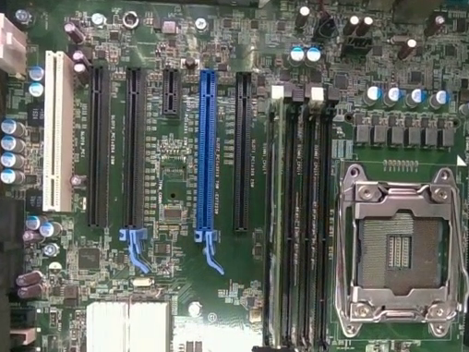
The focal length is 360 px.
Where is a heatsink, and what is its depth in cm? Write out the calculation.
Location: (127, 334)
Endpoints: (87, 341), (168, 341)
Size in pixels = 168 − 87 = 81 px
Real size ≈ 4.4 cm
Distance from the camera = focal length × real size / size in pixels = 360 × 4.4 / 81 = 19.6 cm
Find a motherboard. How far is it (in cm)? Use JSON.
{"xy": [275, 174], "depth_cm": 21.4}
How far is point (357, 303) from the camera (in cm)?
21.5
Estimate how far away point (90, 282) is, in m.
0.210
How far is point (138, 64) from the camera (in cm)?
21.0
